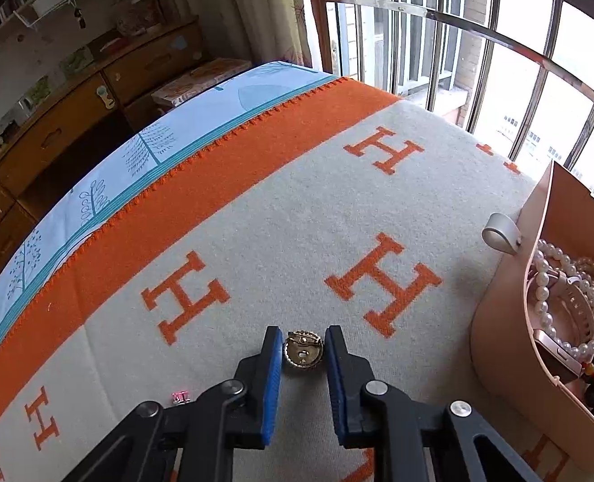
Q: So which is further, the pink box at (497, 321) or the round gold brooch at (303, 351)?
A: the round gold brooch
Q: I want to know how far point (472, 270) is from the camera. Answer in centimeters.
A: 13 centimeters
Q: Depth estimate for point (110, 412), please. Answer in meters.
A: 0.11 meters
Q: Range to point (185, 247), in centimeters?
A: 17 centimeters
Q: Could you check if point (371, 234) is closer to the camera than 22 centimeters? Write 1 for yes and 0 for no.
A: 1
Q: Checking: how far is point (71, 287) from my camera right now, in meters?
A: 0.17 meters
